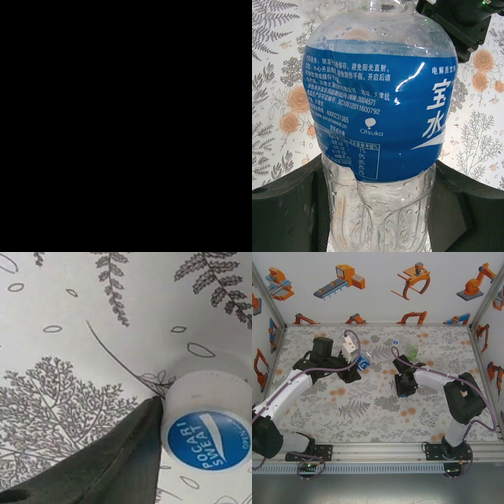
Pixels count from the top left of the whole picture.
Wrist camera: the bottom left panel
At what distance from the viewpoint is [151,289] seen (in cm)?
12.8

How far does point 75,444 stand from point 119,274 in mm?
71

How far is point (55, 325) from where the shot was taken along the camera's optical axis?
0.470 ft

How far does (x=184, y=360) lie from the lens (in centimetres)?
14.0

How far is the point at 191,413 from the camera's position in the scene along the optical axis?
0.131 metres

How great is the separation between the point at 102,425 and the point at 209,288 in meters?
0.065

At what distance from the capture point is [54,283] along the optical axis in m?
0.134

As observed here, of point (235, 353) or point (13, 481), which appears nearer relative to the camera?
point (235, 353)

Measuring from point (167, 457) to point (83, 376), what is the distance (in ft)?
0.139

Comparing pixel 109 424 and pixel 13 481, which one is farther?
pixel 13 481

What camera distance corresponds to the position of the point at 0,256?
133 mm

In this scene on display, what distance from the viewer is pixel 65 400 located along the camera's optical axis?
16.2 centimetres

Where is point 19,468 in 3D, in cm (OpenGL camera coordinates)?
(-3.9, -3.4, -19.0)

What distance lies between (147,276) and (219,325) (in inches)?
0.95

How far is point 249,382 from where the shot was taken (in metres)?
0.139

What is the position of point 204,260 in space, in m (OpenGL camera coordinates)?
(0.020, 0.030, -0.119)

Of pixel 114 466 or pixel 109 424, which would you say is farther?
pixel 109 424
